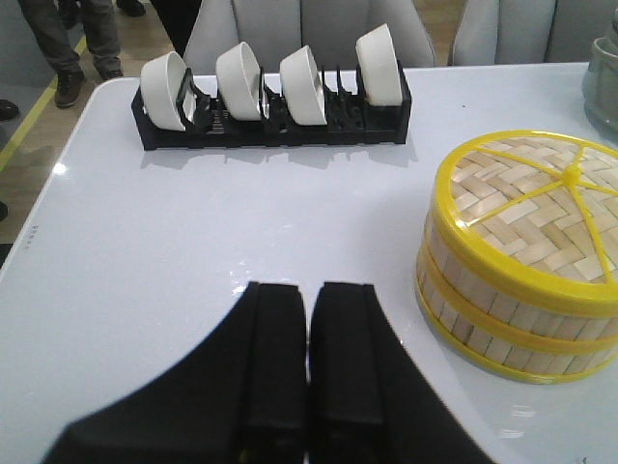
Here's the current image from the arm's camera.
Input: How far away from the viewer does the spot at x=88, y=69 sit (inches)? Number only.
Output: 100.3
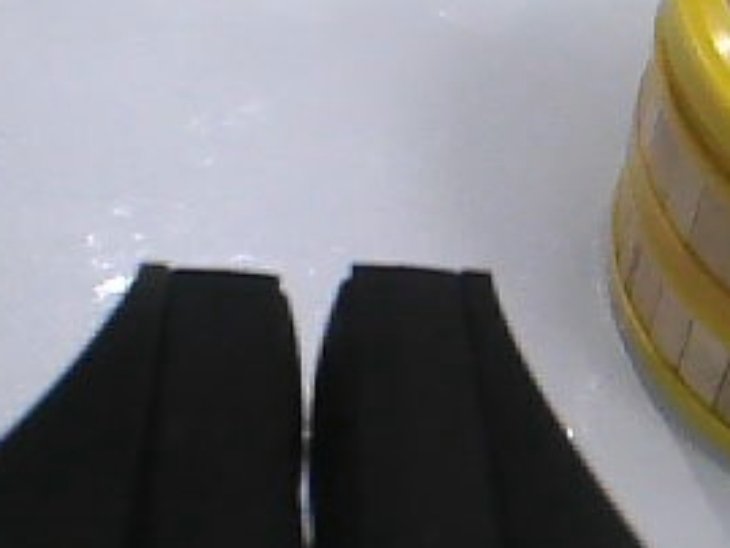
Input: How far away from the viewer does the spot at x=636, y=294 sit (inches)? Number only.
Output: 20.1
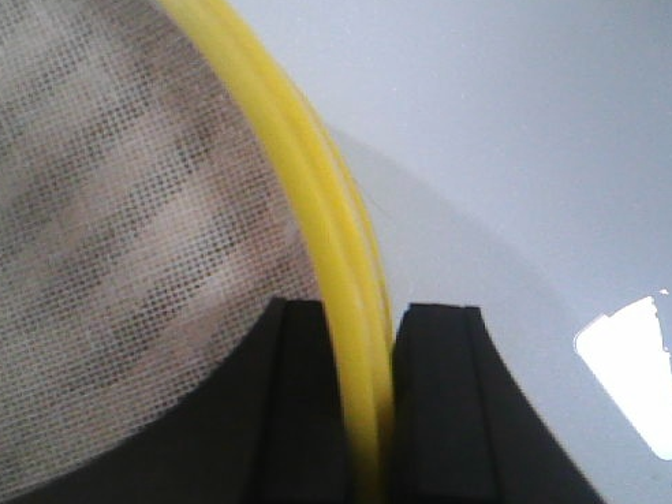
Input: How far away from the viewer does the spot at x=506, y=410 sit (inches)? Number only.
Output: 3.4
